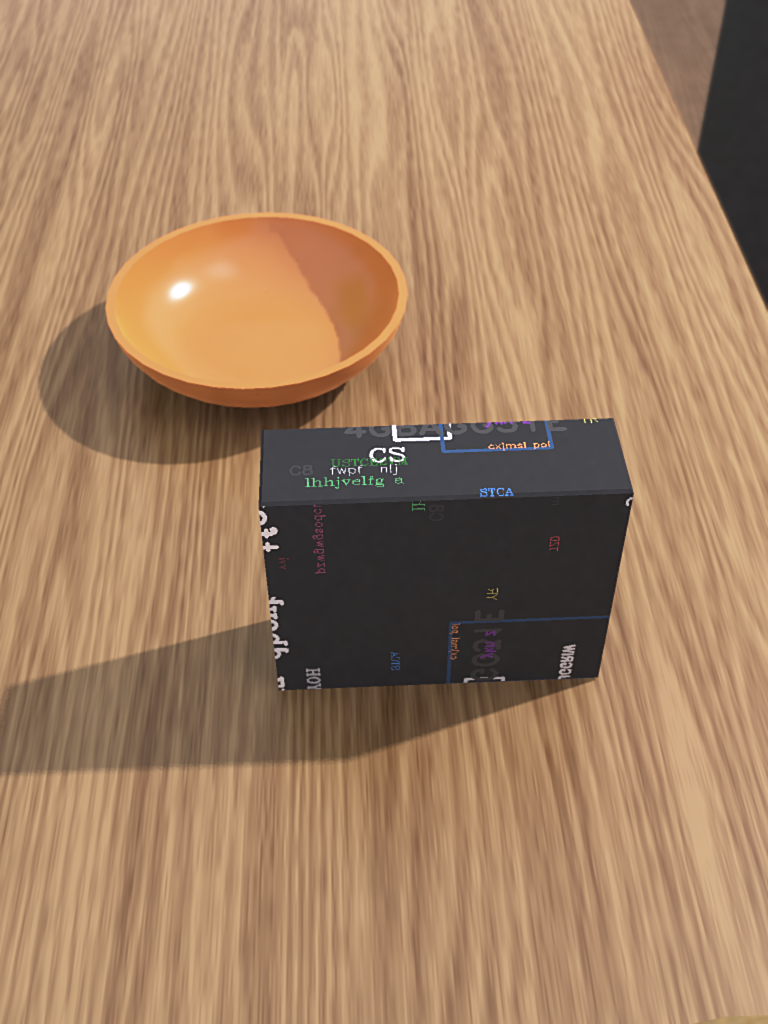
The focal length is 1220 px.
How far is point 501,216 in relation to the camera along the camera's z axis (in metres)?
0.517

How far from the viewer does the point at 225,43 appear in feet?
2.089

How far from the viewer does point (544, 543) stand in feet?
1.000

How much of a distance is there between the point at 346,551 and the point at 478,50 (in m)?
0.413

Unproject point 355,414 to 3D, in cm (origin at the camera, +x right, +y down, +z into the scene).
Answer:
(-1.0, -3.4, 42.8)

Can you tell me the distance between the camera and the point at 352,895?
0.300 meters

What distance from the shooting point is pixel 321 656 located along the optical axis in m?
0.333

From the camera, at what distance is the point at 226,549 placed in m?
0.382

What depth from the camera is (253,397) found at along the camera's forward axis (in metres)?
0.401

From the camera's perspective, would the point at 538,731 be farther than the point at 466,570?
Yes

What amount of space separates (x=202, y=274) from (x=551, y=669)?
21.8 cm

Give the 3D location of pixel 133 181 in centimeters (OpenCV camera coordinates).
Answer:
(-11.1, -14.6, 53.9)

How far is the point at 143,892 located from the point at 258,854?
2.9cm

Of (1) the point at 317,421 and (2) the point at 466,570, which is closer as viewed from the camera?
(2) the point at 466,570

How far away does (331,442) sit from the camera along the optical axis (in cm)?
30.6

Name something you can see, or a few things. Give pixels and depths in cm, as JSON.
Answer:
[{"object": "box", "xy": [442, 551], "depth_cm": 30.5}]

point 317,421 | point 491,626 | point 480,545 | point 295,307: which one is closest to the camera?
point 480,545

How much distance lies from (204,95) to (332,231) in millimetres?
177
